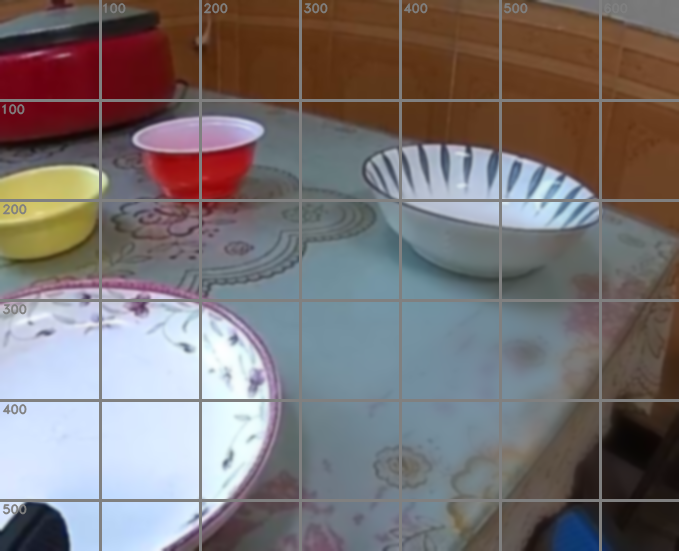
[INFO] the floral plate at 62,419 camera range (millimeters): 259
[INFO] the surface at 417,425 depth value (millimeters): 284
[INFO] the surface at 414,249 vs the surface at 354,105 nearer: surface at 414,249
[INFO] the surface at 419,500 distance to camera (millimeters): 242
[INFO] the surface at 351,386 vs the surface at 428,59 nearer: surface at 351,386
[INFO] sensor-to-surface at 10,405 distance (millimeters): 262
